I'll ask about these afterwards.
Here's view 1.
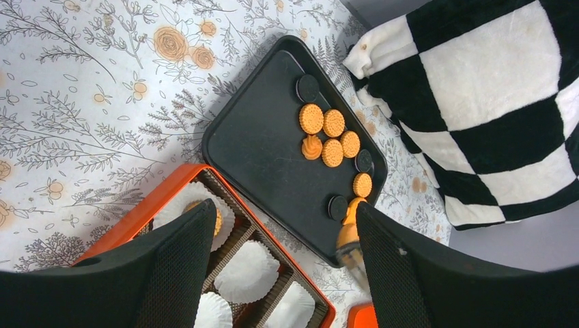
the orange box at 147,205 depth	302 millimetres
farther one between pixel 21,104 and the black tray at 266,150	The black tray at 266,150
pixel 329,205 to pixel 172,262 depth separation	418 millimetres
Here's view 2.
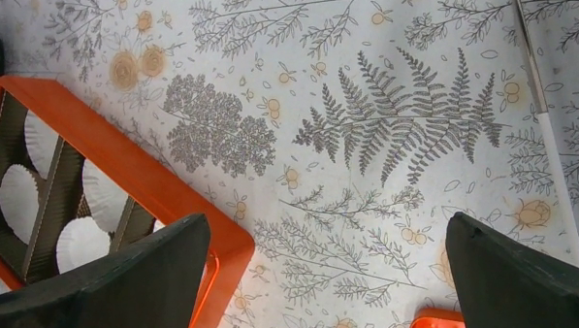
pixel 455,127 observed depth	283 millimetres
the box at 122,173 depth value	382 millimetres
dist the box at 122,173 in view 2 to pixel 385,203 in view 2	230 millimetres
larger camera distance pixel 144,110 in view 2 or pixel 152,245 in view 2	Pixel 144,110 in view 2
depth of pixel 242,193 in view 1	395 millimetres
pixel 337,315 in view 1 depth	545 millimetres
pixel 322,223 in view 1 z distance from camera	512 millimetres
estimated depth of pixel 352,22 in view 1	550 millimetres
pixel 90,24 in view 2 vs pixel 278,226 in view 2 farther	Pixel 90,24 in view 2
